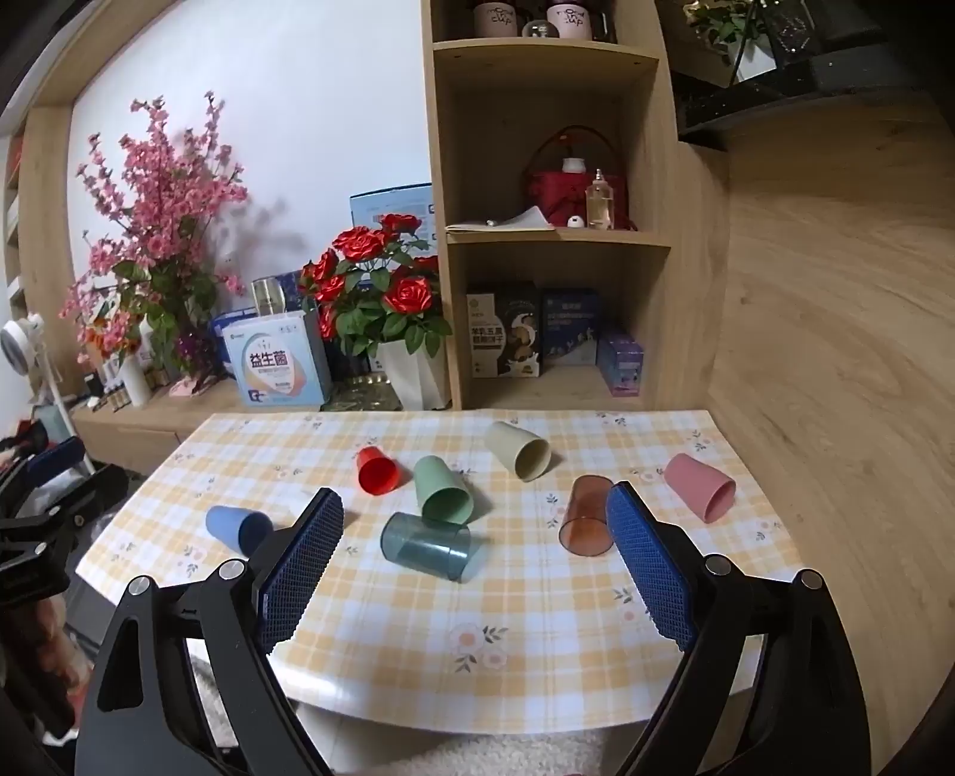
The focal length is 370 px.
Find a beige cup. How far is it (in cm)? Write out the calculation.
Location: (522, 451)
Opposite edges: (486, 434), (546, 467)
Span in pixels = sqrt((546 - 486)**2 + (467 - 434)**2) = 68 px
Actual span ~ 11.3 cm
Depth = focal length * actual span / span in pixels = 370 * 11.3 / 68 = 61.5 cm
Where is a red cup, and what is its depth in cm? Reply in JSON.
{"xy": [379, 475], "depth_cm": 56.5}
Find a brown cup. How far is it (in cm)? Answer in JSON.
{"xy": [585, 535], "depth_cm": 44.8}
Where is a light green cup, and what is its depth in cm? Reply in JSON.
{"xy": [442, 483], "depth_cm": 46.7}
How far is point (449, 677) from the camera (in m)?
0.293
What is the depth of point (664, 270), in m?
0.606
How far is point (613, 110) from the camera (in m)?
0.676
